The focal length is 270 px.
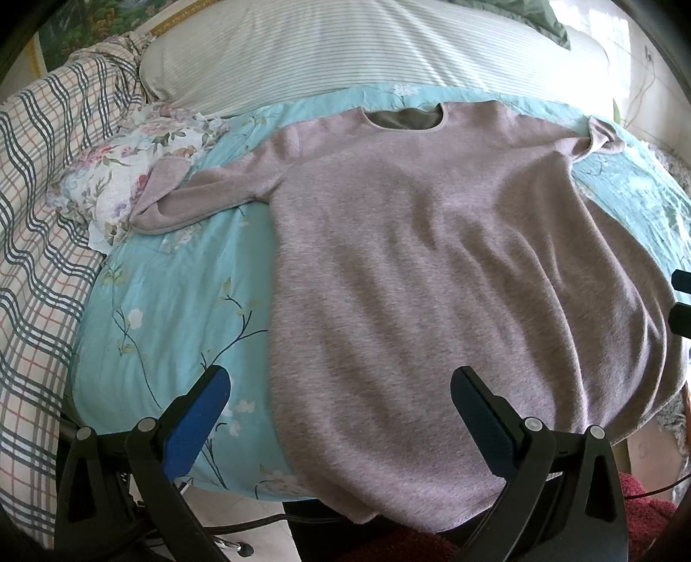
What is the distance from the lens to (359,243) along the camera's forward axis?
0.833 feet

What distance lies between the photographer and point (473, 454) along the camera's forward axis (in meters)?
0.144

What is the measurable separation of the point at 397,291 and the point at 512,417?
0.509 ft

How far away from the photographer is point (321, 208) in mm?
292

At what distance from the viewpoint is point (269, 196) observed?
33.3cm

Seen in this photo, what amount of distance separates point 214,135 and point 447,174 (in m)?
0.549

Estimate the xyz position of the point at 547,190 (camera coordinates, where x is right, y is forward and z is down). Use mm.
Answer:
(259, 242, -125)

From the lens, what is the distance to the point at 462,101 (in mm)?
439

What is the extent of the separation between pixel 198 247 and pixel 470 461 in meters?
0.369

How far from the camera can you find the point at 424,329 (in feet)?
0.633

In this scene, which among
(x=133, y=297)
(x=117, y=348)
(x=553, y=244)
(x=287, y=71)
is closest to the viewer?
(x=553, y=244)

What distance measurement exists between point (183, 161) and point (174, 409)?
0.540 metres

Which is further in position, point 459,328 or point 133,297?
point 133,297

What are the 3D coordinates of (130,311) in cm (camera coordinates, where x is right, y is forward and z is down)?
(-27.4, 26.8, 2.8)

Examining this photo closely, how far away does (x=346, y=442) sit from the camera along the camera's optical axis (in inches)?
6.31

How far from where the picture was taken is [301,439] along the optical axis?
0.168 meters

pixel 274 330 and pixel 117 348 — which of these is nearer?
pixel 274 330

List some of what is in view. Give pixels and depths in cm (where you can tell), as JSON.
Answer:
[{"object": "turquoise floral bedspread", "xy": [173, 311], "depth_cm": 25.5}, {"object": "small floral pillow", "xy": [129, 155], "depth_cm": 37.5}, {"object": "striped white pillow", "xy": [345, 52]}, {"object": "plaid quilt", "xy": [39, 260]}, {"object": "pale pink knitted sweater", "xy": [432, 260], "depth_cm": 23.0}]
